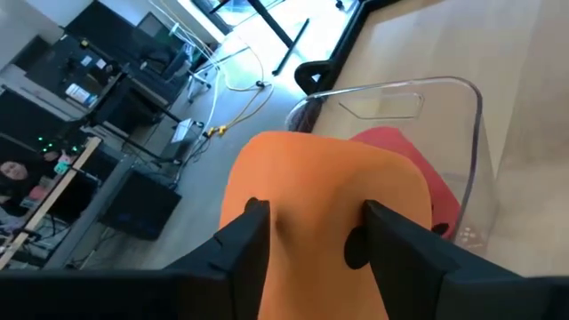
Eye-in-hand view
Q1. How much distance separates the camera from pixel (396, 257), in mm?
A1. 78 mm

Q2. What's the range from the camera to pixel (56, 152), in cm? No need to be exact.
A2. 231 cm

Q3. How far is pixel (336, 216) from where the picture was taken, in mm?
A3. 99 mm

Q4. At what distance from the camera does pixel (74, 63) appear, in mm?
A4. 2607 mm

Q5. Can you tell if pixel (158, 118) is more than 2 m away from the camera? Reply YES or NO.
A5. YES

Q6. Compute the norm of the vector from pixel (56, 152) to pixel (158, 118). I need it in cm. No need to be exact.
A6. 119 cm

